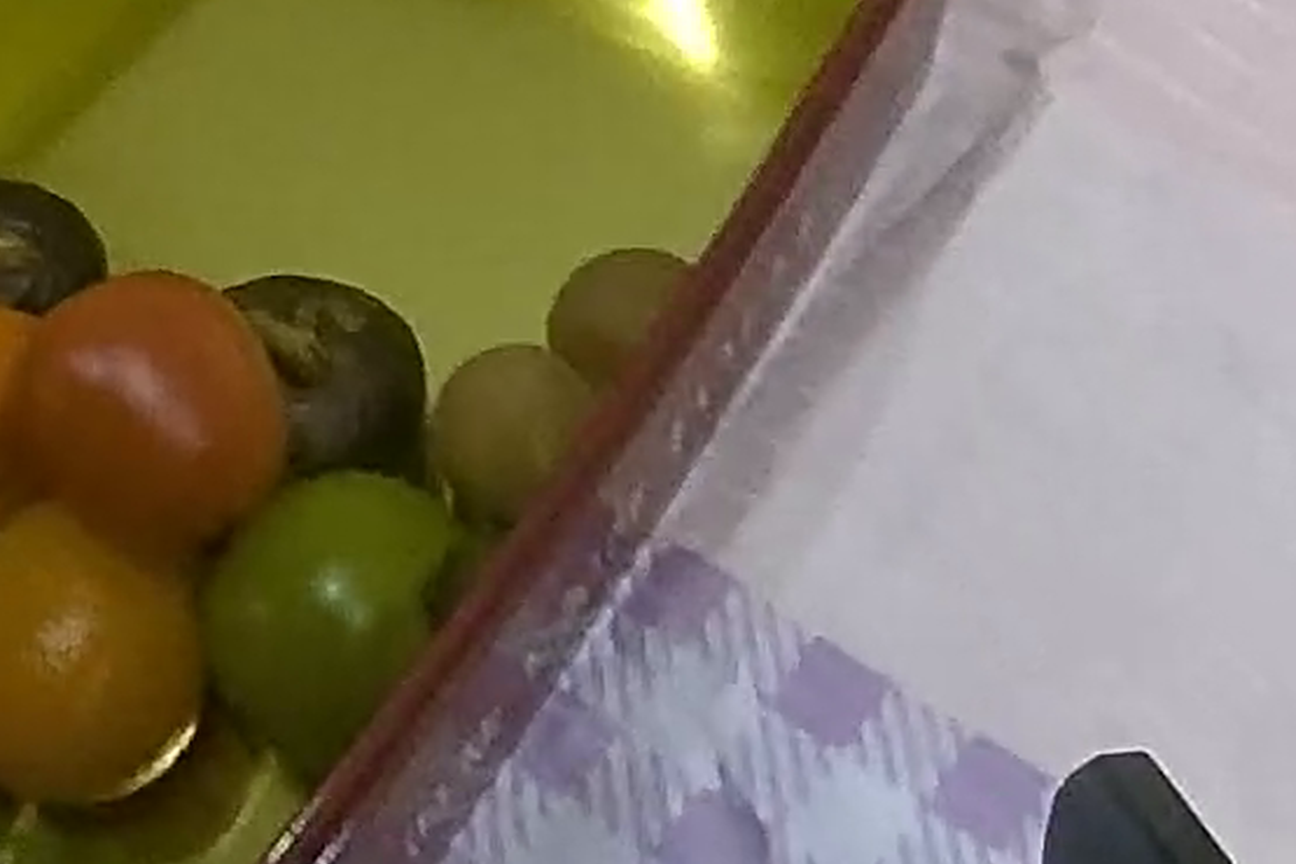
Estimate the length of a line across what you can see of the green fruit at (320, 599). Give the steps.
Actual size ~ 3.5 cm
Edge pixels: (236, 714), (407, 483)
Apparent size = sqrt((407 - 236)**2 + (714 - 483)**2) = 287 px
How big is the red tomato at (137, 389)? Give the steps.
Actual size ~ 3.4 cm
Edge pixels: (82, 290), (217, 533)
Apparent size = sqrt((217 - 82)**2 + (533 - 290)**2) = 278 px
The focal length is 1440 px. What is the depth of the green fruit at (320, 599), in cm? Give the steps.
Depth = focal length * actual size / apparent size = 1440 * 3.5 / 287 = 17.6 cm
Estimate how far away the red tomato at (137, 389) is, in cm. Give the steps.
Depth = focal length * actual size / apparent size = 1440 * 3.4 / 278 = 17.6 cm
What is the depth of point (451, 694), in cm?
14.5
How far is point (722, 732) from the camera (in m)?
0.19
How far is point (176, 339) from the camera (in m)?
0.17
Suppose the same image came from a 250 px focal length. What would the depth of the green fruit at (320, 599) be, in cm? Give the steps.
Depth = focal length * actual size / apparent size = 250 * 3.5 / 287 = 3.0 cm
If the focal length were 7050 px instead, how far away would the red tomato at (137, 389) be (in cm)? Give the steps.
Depth = focal length * actual size / apparent size = 7050 * 3.4 / 278 = 86.2 cm
